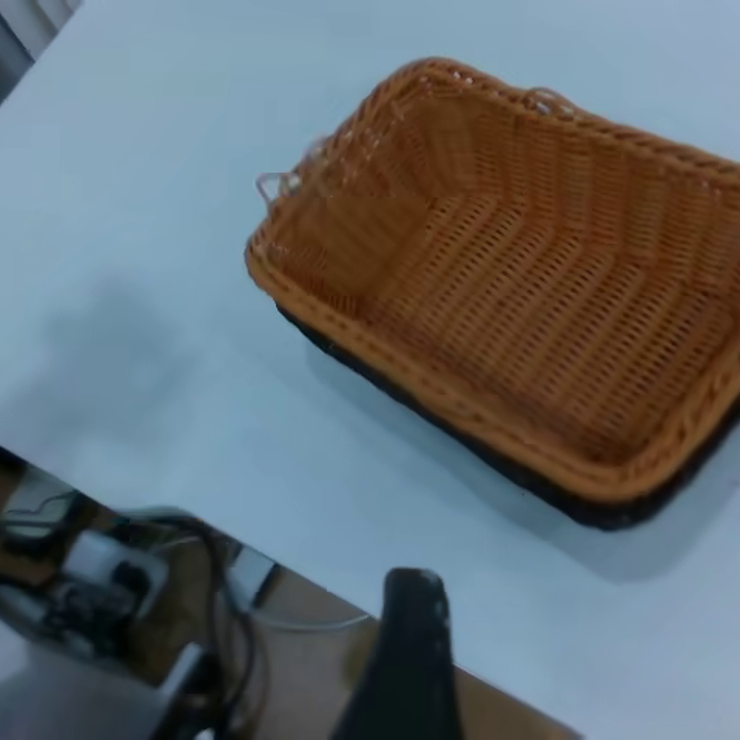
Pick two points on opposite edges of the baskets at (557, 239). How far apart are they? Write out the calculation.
Physical size ≈ 20.8 cm
Opposite edges: (432, 421), (634, 129)
Size in the image = √((634 − 432)² + (421 − 129)²) = 355 px
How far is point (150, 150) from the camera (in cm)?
83.4
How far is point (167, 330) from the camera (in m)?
0.739
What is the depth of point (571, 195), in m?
0.610
